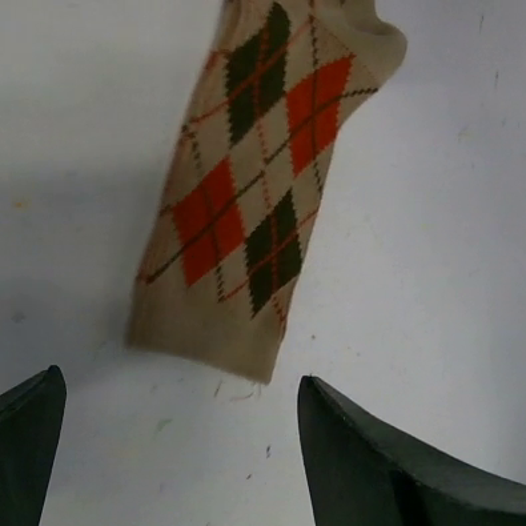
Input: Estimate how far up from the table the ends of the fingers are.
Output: 2.5 in
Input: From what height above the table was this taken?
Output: 7.3 in
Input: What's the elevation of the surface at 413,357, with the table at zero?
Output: 0.0 in
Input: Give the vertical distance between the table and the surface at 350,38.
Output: 0.6 in
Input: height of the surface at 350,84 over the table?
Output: 0.6 in
